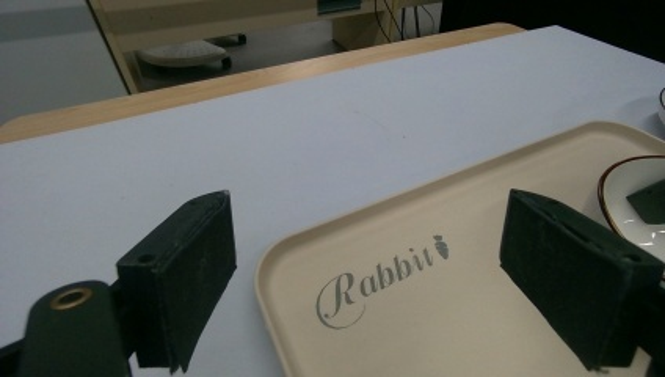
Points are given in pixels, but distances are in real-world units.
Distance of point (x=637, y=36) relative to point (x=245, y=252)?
1.023 m.

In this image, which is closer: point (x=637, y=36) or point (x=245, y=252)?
Point (x=245, y=252).

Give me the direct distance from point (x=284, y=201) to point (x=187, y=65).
1.632 m.

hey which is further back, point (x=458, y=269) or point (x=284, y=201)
Point (x=284, y=201).

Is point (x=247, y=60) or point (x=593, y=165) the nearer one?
Point (x=593, y=165).

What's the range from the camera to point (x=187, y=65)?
1.633 m.

